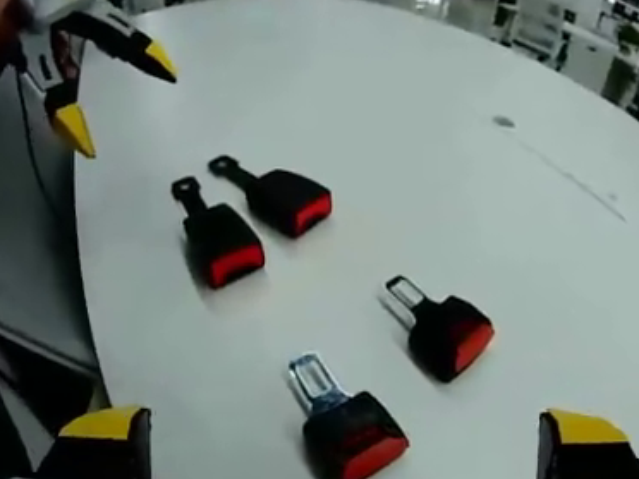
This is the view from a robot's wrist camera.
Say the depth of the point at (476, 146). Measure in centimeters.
45.7 centimeters
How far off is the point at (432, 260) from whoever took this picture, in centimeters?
31.1 centimeters
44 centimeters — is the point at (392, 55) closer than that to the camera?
no
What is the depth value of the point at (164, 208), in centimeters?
34.9 centimeters
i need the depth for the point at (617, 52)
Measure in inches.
73.9 inches
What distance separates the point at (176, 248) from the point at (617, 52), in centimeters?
331.5 centimeters
